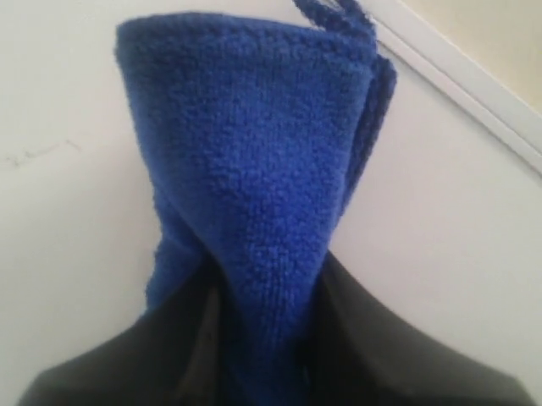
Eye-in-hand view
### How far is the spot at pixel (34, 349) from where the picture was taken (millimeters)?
152 mm or so.

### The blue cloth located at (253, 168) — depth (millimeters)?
The camera is 87 mm from the blue cloth located at (253, 168).

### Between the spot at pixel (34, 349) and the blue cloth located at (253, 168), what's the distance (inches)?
Approximately 4.8 in.

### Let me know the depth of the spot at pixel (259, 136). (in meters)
0.086 m or so.

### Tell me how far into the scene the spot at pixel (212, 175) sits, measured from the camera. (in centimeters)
Maybe 8.7 cm.

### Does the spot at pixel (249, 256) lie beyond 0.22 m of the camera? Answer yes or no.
no

